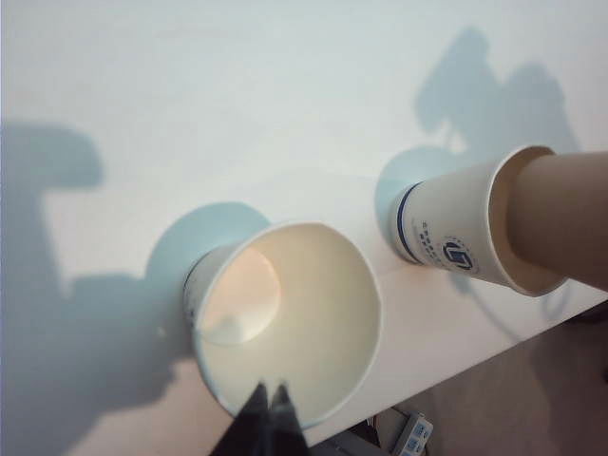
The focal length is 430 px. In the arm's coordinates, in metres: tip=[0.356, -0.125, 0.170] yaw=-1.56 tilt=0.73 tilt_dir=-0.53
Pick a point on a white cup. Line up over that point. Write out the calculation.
White cup: pixel (281, 304)
Where the gripper would land: (178, 326)
Offset right in the image ≈ 0.055 m
Offset up in the image ≈ 0.011 m
Image right, in the arm's axes = (cos(yaw), sin(yaw)) = (cos(-1.56), sin(-1.56)) = (0.011, -1.000)
Image up, in the arm's axes = (-sin(yaw), cos(yaw)) = (1.000, 0.011)
Move = offset right × image right + offset up × image up = 0.055 × (0.011, -1.000) + 0.011 × (1.000, 0.011) = (0.012, -0.055) m
New position = tip + move = (0.356, -0.125) + (0.012, -0.055) = (0.368, -0.180) m
Length of the move = √(0.012² + (-0.055)²) = 0.056 m
Already lined up (within 0.02 m)? 0.056 ≥ 0.02, so no
